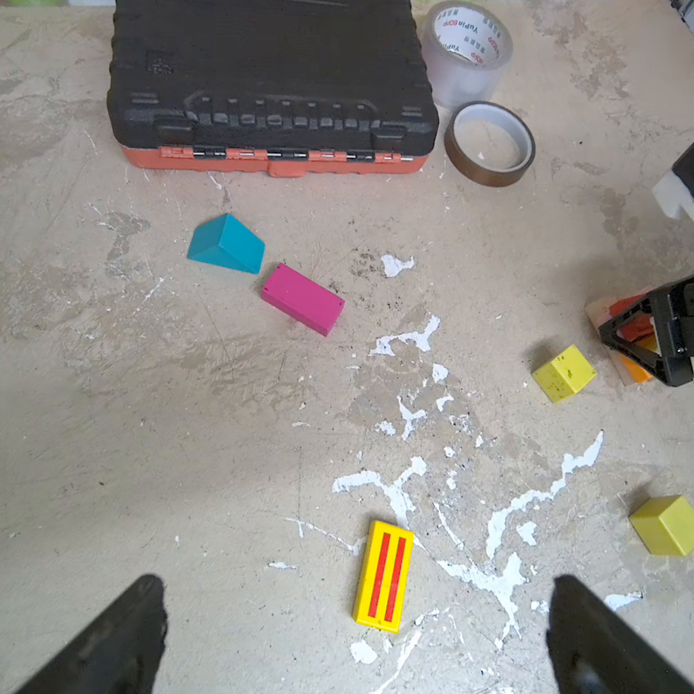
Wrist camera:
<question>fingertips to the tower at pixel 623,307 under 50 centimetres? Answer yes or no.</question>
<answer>Yes</answer>
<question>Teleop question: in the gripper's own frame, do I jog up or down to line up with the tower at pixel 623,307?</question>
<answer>Down</answer>
